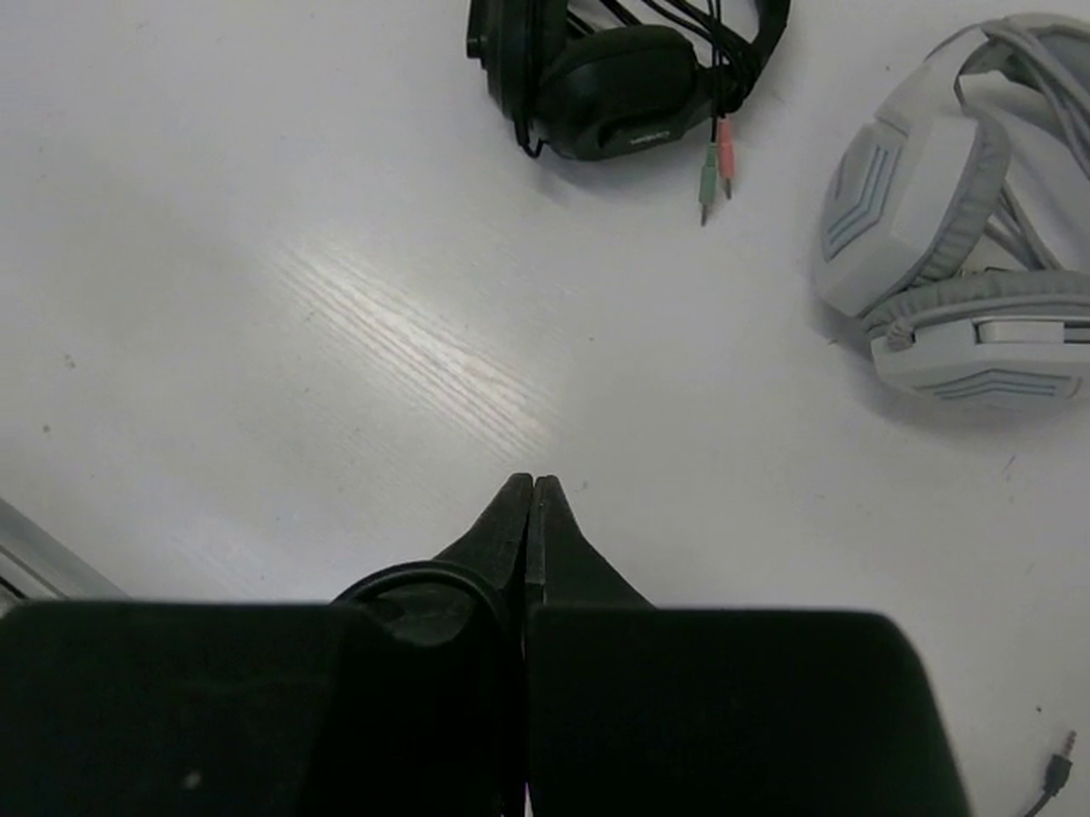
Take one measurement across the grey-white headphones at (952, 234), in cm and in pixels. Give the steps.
Actual size ≈ 18.1 cm
Opposite edges: (952, 38), (952, 400)
Apparent size = 400 − 38 = 362 px
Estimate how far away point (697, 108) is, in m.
0.348
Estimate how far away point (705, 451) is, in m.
0.368
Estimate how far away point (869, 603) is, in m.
0.356
